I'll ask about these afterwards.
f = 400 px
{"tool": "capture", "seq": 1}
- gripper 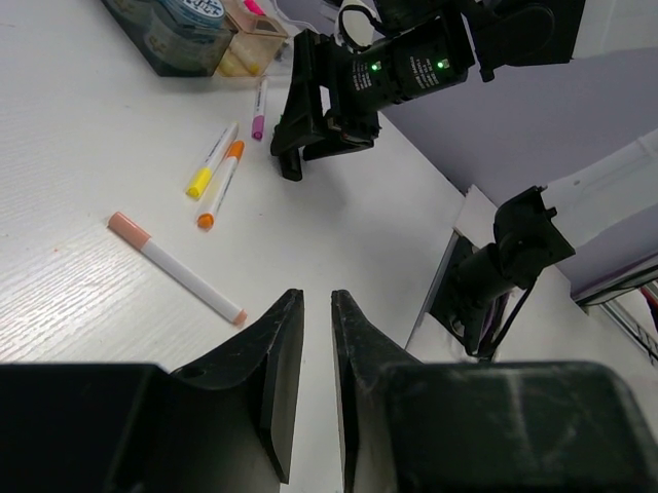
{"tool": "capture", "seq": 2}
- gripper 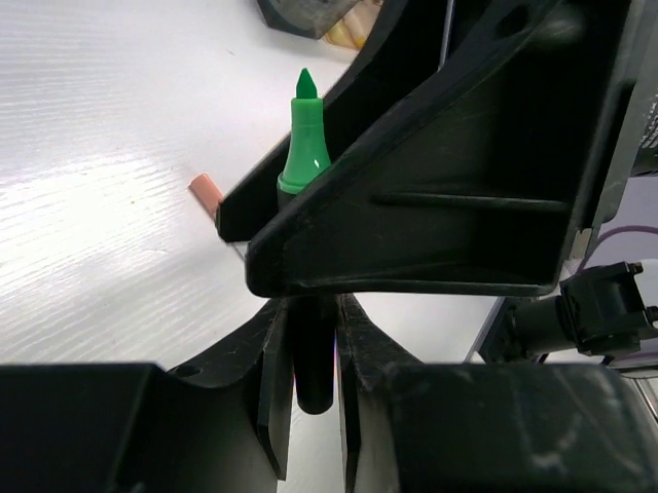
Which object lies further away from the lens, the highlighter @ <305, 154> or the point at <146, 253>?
The point at <146, 253>
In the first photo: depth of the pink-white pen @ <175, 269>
0.298 meters
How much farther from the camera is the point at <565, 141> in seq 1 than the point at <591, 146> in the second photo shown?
0.564 meters
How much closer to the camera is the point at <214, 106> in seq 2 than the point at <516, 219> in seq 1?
0.153 meters
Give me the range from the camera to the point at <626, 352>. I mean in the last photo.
0.392 meters
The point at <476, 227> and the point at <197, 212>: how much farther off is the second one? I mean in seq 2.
0.146 meters
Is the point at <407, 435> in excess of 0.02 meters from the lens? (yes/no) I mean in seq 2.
Yes
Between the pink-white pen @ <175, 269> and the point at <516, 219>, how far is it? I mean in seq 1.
0.356 meters
